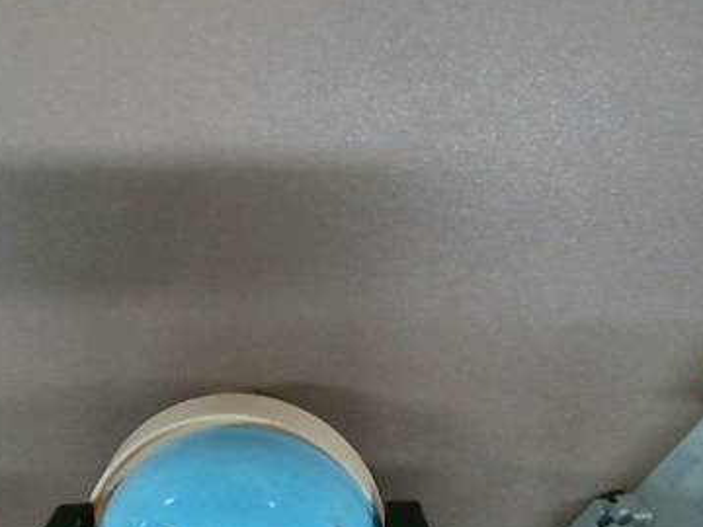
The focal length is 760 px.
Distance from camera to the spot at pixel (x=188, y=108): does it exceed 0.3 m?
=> Nope.
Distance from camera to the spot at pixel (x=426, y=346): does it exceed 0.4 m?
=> Nope.
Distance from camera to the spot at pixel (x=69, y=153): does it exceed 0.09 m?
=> Yep.
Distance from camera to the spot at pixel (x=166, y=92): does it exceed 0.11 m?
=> Yep.
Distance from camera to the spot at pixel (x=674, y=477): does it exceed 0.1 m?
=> Yep.
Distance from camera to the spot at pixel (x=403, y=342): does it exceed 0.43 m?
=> Nope.
